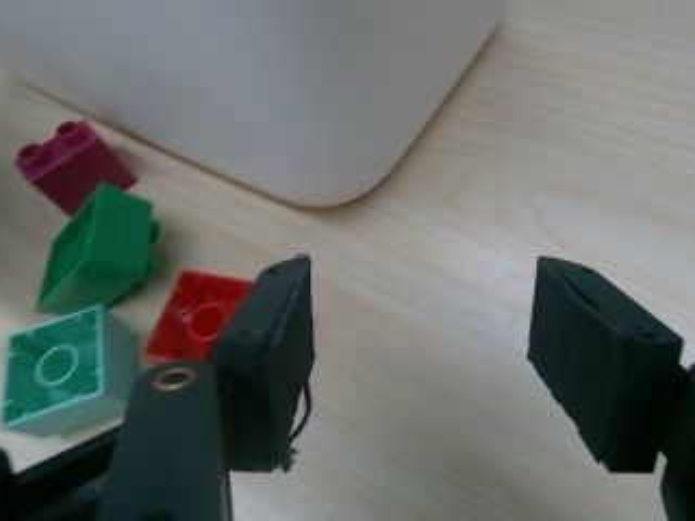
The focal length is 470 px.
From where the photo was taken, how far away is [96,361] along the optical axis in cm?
16.0

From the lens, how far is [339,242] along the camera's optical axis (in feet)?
0.615

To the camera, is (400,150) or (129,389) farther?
(400,150)

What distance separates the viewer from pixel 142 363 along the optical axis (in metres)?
0.173

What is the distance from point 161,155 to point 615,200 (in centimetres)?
20.0

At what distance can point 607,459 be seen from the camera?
7.3 centimetres

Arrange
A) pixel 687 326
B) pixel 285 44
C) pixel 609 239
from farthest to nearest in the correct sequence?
pixel 609 239 → pixel 687 326 → pixel 285 44

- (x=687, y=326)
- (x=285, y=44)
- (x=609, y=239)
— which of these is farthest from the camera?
(x=609, y=239)

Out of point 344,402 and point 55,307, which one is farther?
point 55,307

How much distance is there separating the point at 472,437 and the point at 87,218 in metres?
0.157

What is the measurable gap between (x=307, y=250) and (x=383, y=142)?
0.170ft

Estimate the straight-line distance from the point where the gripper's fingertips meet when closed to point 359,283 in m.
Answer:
0.067

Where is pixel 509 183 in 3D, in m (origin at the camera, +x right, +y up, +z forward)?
(0.067, 0.032, 0.189)

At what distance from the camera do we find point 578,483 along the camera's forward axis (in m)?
0.133

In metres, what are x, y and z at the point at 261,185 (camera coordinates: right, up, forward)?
(-0.033, 0.029, 0.188)

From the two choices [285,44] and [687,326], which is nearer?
[285,44]

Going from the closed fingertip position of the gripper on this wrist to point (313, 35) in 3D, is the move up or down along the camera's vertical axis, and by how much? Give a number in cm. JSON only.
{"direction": "up", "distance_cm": 6.4}

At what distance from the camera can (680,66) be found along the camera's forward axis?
0.208 metres

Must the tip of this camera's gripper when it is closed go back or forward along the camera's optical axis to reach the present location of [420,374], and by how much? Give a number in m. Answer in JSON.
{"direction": "forward", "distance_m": 0.045}

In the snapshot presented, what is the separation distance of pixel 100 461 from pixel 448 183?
160 millimetres

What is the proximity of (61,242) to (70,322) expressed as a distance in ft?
0.150

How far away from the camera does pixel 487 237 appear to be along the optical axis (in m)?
0.178

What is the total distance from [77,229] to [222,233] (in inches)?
2.08

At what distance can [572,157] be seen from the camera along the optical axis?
0.191 metres

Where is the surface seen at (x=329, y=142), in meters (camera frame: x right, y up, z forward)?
(-0.006, 0.038, 0.154)

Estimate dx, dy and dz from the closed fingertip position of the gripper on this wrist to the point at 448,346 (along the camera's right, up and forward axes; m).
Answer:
(0.018, -0.023, 0.048)

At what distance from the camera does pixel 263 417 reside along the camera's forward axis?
74mm
